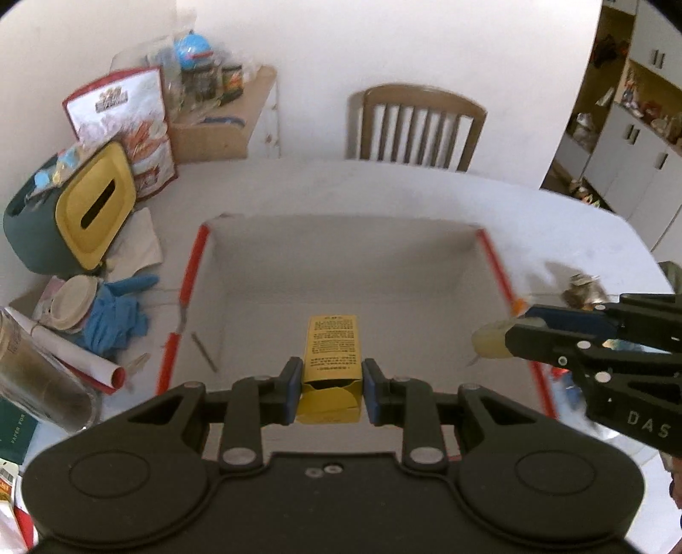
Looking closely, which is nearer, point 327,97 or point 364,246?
point 364,246

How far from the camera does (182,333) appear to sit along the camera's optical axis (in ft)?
0.693

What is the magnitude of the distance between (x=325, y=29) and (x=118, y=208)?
0.897 m

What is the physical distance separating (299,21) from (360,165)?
2.328ft

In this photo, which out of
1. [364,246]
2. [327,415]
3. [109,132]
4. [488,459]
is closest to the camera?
[488,459]

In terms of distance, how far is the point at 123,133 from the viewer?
37.0 cm

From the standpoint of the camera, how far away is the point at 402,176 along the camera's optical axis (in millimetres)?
542

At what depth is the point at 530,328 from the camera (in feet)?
0.466

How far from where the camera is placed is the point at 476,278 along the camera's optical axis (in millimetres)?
304

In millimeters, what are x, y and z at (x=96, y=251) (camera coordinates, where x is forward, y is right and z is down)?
(343, -327, -57)

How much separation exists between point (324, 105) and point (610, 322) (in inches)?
45.41

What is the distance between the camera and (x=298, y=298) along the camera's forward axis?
1.165 feet

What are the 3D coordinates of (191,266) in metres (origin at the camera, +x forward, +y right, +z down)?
(0.243, -0.120, -0.022)

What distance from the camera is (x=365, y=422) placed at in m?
0.273

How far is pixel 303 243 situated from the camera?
12.14 inches

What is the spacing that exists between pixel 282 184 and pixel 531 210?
46.8 cm

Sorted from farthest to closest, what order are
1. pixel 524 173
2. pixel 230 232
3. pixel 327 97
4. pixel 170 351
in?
pixel 524 173 > pixel 327 97 > pixel 230 232 > pixel 170 351

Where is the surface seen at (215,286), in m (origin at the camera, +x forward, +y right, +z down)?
(0.298, -0.119, -0.007)

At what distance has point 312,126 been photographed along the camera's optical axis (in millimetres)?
1086

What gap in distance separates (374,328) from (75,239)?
1.263ft

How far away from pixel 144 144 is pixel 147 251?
0.191m

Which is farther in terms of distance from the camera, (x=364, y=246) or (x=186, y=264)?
(x=186, y=264)
